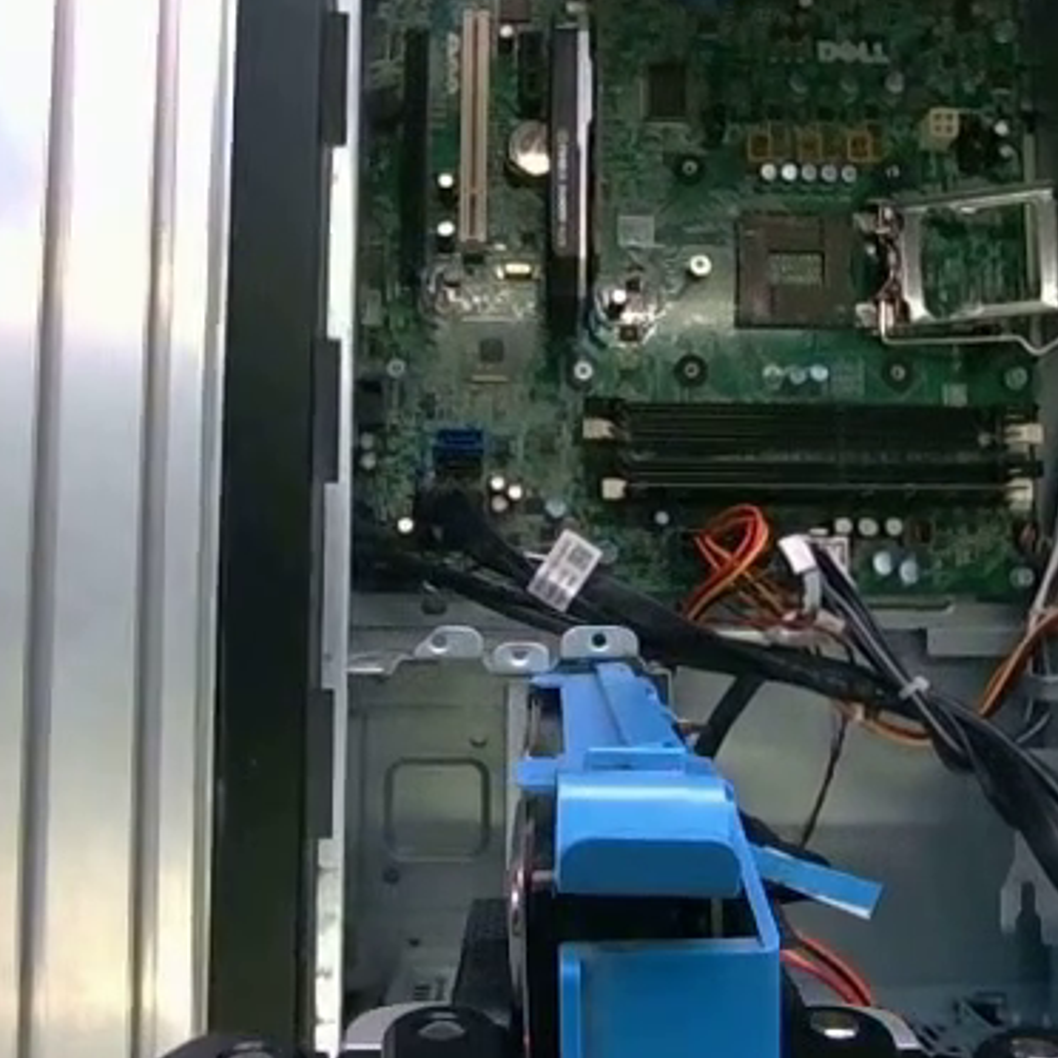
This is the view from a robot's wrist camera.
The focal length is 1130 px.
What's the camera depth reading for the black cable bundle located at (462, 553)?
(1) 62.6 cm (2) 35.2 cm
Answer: 2
